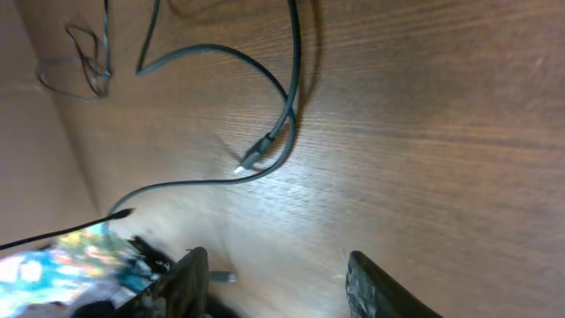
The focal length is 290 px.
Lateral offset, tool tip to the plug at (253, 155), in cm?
2.1 to the left

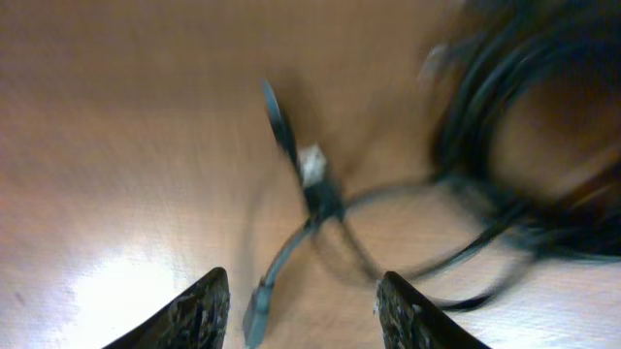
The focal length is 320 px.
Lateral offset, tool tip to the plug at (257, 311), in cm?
2.5 to the left

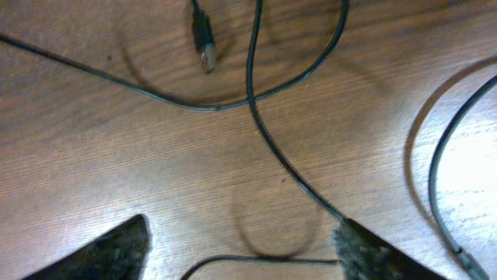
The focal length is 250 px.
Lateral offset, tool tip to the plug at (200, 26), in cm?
2.7 to the left

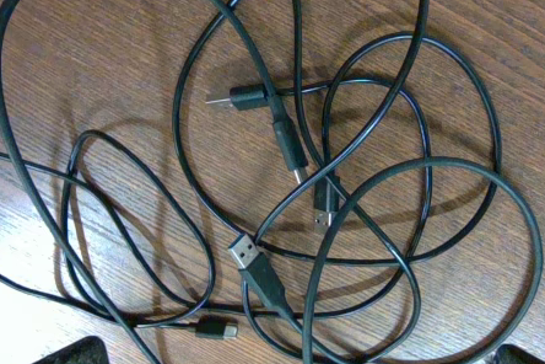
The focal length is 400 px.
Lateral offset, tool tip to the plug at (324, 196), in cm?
0.9 to the right

